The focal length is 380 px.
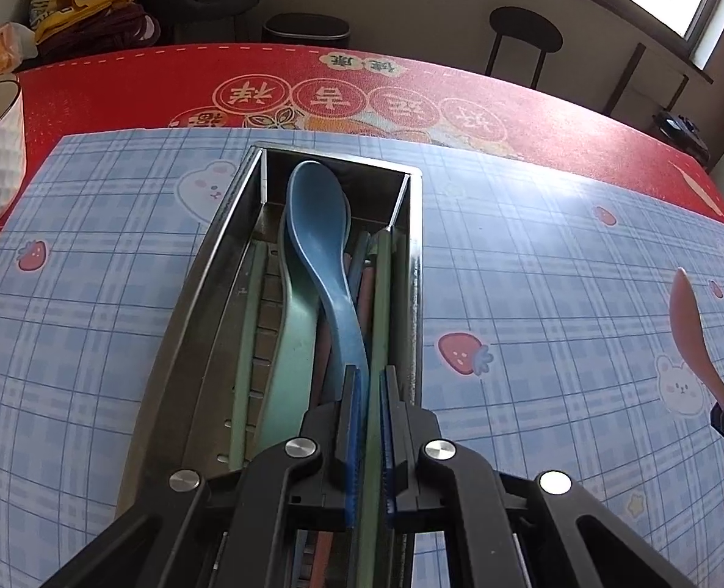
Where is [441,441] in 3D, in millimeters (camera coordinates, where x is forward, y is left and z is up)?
(83, -18, -35)

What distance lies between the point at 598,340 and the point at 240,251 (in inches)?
8.83

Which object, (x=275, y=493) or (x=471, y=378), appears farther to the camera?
(x=471, y=378)

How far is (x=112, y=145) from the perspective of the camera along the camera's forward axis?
0.234 meters

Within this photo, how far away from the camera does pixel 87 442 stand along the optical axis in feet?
0.416

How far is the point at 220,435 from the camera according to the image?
0.474ft

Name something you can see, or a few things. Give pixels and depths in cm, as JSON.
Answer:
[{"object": "green spoon", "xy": [289, 355], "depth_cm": 14.4}, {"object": "blue spoon", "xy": [318, 240], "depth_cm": 17.6}, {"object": "stainless steel utensil tray", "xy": [199, 300], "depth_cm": 14.0}, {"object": "bench", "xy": [553, 269], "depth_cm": 23.5}]

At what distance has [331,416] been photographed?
0.096m

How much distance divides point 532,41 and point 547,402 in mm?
1160

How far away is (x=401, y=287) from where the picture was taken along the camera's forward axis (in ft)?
0.538

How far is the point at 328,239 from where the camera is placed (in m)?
0.180

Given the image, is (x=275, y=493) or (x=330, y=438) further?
(x=330, y=438)

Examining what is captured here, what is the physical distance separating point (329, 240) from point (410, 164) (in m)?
0.127

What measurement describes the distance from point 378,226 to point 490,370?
0.104 m

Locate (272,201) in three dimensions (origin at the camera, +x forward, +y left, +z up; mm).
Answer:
(216, 54, 55)

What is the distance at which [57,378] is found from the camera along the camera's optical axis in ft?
0.453

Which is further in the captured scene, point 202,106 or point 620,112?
point 620,112

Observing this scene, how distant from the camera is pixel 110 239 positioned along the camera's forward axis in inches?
7.37
